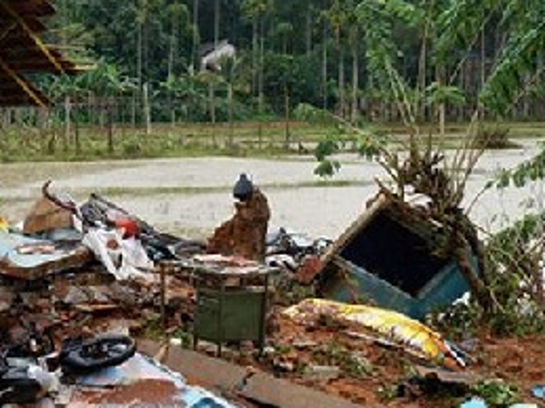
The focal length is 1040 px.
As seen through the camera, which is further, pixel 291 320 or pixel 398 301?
pixel 398 301

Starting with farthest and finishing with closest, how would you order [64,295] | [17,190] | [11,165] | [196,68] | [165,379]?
[196,68], [11,165], [17,190], [64,295], [165,379]

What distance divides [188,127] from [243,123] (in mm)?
4546

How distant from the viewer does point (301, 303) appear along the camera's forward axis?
11.2 metres

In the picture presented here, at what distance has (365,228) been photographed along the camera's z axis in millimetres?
12746

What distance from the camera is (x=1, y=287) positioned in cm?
1014

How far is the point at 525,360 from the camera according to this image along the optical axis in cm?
1074

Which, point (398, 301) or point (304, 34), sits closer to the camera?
point (398, 301)

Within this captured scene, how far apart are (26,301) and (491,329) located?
18.2 ft

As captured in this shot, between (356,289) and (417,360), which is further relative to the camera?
(356,289)

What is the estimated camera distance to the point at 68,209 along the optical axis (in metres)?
12.4

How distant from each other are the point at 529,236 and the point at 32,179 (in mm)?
19179

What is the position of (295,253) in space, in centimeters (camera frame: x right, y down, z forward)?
(32, 73, 1564)

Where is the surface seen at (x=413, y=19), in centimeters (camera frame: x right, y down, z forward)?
(161, -216, 1300)

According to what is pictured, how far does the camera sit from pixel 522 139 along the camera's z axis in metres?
51.7

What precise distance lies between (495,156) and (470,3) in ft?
110

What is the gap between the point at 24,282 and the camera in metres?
10.2

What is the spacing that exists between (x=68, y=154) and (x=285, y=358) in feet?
102

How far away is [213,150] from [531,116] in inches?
1025

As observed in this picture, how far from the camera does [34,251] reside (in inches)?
416

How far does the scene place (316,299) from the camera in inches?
461

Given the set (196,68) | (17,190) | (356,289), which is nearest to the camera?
(356,289)

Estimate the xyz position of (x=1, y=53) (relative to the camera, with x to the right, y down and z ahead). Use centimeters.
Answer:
(-405, -228, 1540)
